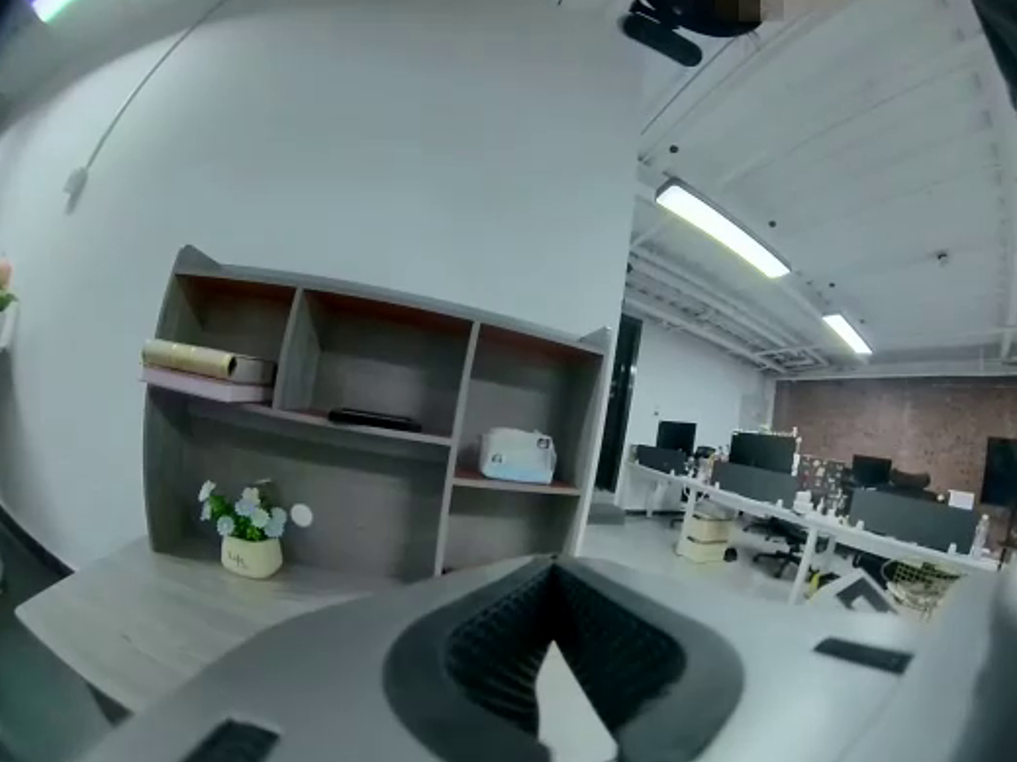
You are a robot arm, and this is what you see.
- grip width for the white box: 0.095 m.
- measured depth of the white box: 0.540 m.
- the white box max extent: 0.139 m.
